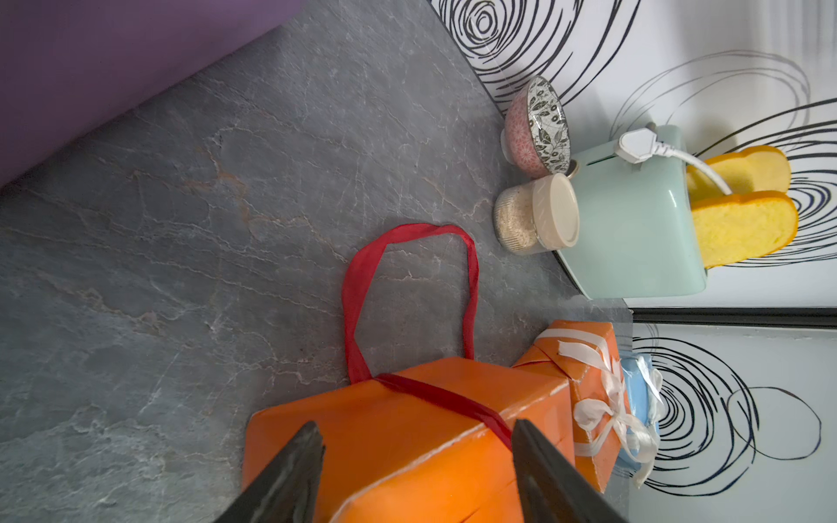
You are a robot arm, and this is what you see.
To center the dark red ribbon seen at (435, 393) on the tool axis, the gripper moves 1.2 cm to the right and 5.4 cm down.
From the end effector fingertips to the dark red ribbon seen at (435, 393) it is 8.1 cm.
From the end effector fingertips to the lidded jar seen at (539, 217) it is 27.2 cm.
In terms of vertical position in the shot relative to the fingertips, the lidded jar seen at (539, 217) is further up.
